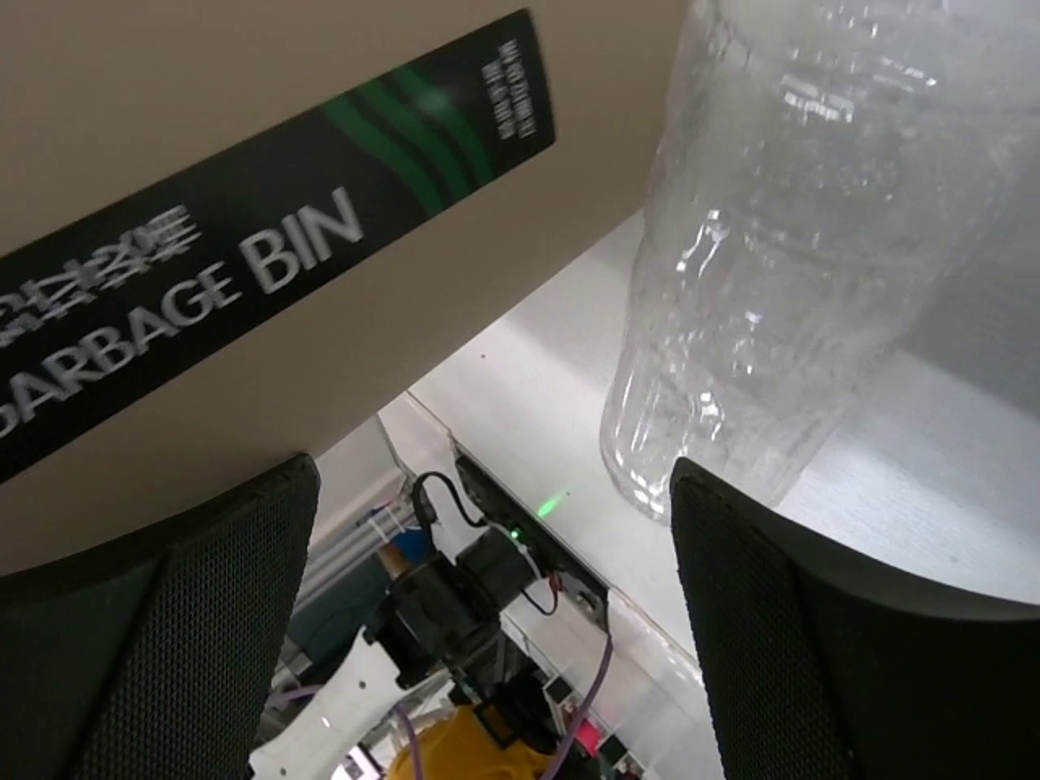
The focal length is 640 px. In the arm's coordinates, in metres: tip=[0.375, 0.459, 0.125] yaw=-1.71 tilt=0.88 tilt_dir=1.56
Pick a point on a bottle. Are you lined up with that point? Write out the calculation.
Bottle: pixel (847, 137)
Spot straight below the gripper: (774, 268)
Error right in the image ≈ 0.003 m
Error up in the image ≈ 0.045 m
Image right, in the arm's axes = (cos(yaw), sin(yaw)) = (cos(-1.71), sin(-1.71)) = (-0.139, -0.990)
Image up, in the arm's axes = (-sin(yaw), cos(yaw)) = (0.990, -0.139)
Move = error right × image right + error up × image up = 0.003 × (-0.139, -0.990) + 0.045 × (0.990, -0.139) = (0.044, -0.009) m
Goal = tip + move = (0.375, 0.459) + (0.044, -0.009) = (0.419, 0.450) m
Length of the move = √(0.044² + (-0.009)²) = 0.045 m
Lined up (within 0.02 m)? 0.045 ≥ 0.02, so no
